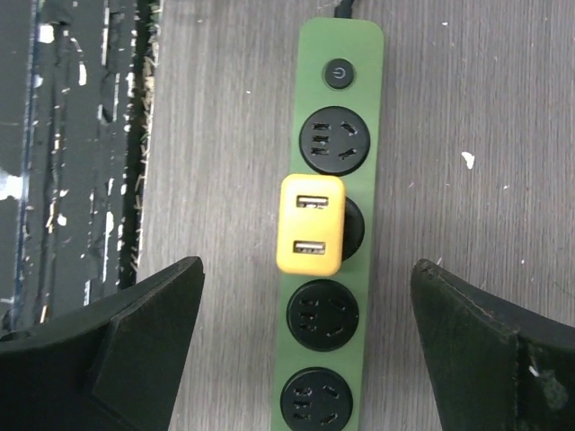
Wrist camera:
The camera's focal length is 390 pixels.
**Which of the yellow plug at x=312, y=201 and the green power strip at x=340, y=83 is closer to the fingertips of the robot arm?
A) the yellow plug
B) the green power strip**
A

